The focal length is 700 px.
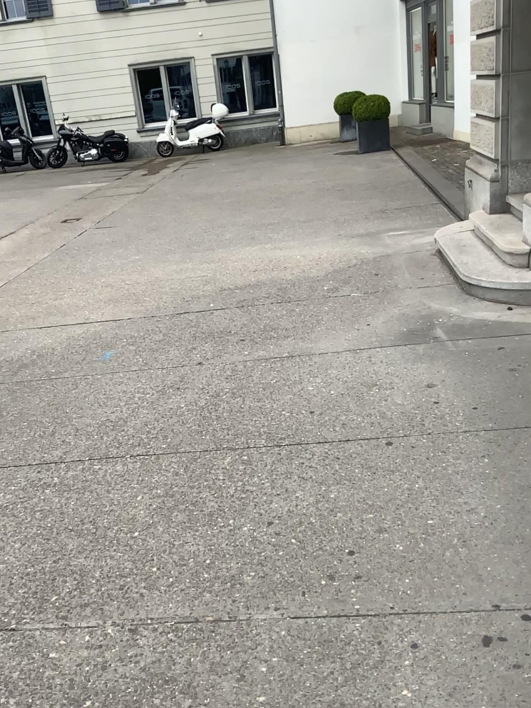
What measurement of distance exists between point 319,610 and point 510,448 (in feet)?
3.93

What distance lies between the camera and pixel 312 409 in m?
3.50

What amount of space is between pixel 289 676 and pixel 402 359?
2252 millimetres

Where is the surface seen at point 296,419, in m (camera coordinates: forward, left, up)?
(3.43, -0.15, -0.32)

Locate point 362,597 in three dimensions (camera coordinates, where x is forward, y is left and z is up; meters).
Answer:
(2.23, -0.31, -0.77)

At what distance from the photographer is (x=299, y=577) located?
235 cm

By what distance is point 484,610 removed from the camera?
2.11m

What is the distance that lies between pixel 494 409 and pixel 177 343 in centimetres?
216

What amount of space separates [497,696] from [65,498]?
74.3 inches

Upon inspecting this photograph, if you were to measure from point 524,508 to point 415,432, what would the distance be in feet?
2.25

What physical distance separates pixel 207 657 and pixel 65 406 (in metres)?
2.16

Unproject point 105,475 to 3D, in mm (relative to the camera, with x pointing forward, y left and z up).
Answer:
(3134, 723, -547)

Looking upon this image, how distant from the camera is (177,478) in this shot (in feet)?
9.98

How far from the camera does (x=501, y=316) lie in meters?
4.37

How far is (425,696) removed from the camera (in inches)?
72.9

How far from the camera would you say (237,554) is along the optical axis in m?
2.51

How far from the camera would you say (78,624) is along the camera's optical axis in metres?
2.26

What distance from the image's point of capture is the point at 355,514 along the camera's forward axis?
8.67 ft
